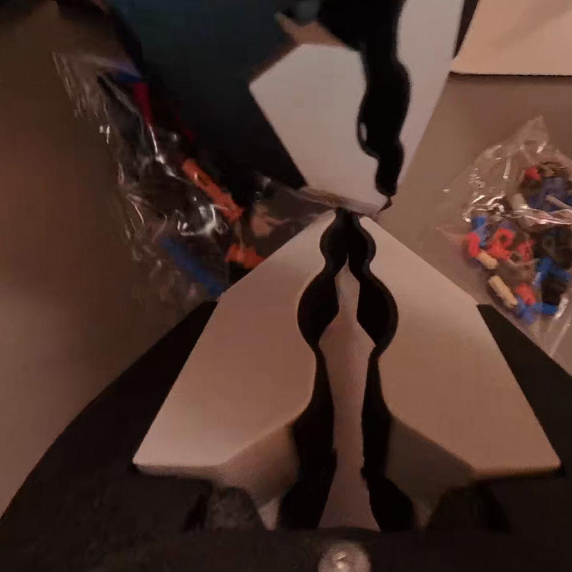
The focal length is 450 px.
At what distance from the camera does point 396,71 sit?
0.111 m

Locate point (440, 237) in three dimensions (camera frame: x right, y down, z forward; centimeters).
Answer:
(6.9, -2.2, 18.5)

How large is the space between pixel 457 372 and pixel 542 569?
3.3 cm

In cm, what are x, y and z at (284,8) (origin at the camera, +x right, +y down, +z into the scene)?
(0.0, -4.6, 7.2)

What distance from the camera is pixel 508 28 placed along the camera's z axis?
20.5 centimetres

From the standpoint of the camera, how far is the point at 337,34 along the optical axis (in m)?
0.111

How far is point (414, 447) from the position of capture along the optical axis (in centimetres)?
6.7

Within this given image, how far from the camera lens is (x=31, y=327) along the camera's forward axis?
0.486 ft

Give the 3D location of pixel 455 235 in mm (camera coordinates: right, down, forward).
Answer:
(76, -23, 186)

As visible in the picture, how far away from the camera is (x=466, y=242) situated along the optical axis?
187mm

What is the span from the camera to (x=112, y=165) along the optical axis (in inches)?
6.23

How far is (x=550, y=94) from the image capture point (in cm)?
21.1

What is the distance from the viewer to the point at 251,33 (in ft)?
0.250
